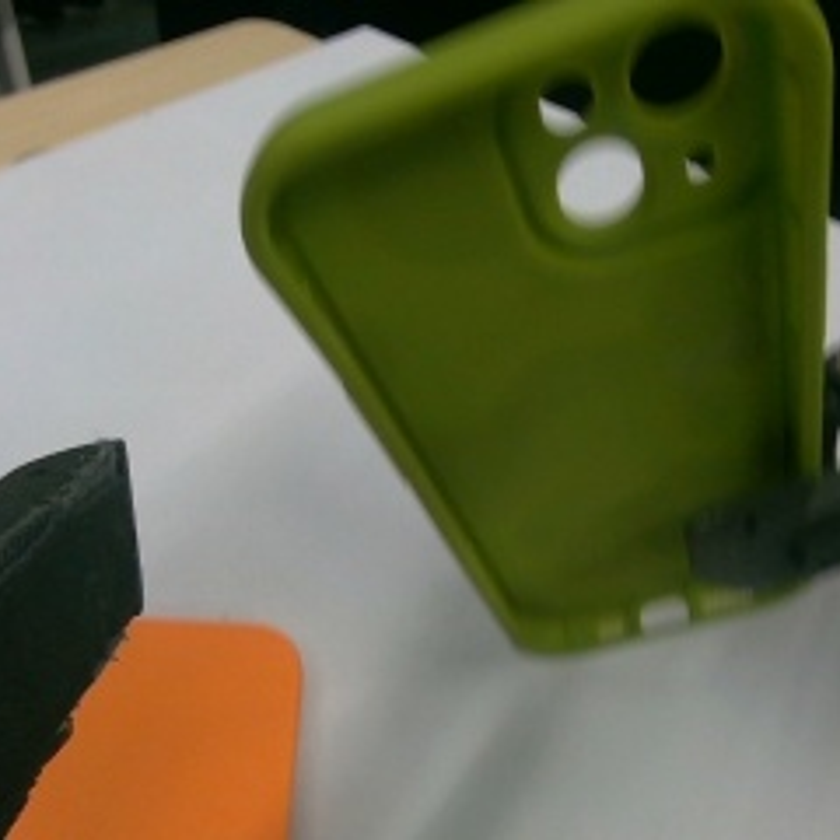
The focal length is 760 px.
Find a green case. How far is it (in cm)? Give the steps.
Position in the image: (568, 330)
Edges: (306, 327), (824, 327)
Size in pixels = 824 - 306 = 518 px
Actual size ≈ 8.8 cm
Depth = focal length * actual size / size in pixels = 760 * 8.8 / 518 = 12.9 cm
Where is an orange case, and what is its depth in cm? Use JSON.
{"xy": [166, 736], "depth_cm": 18.5}
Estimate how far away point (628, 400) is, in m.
0.142
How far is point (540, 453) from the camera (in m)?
0.148
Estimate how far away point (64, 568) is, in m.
0.072
